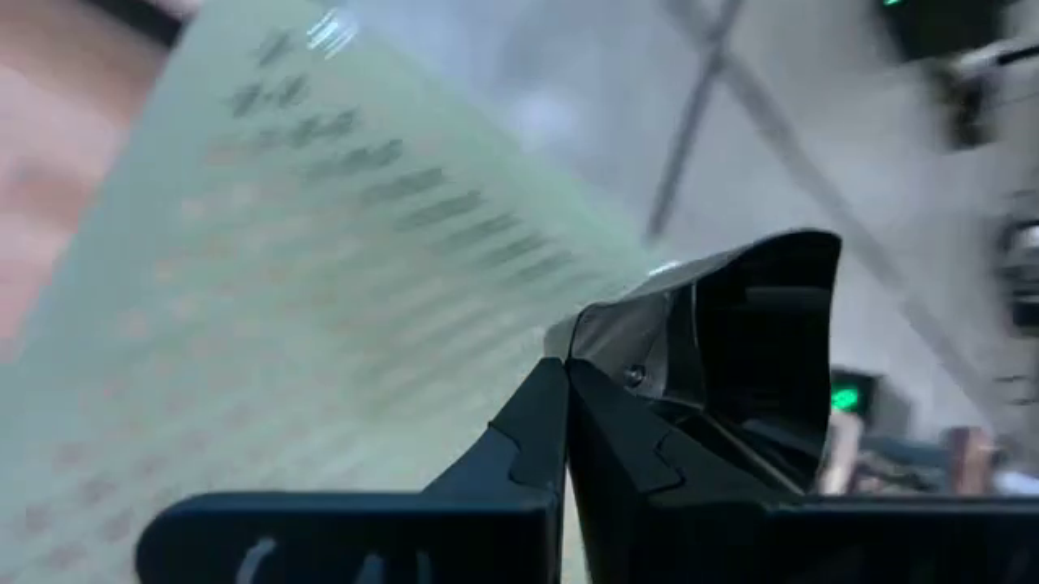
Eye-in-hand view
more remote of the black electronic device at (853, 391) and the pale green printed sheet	the black electronic device
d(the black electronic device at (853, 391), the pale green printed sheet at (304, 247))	225 cm
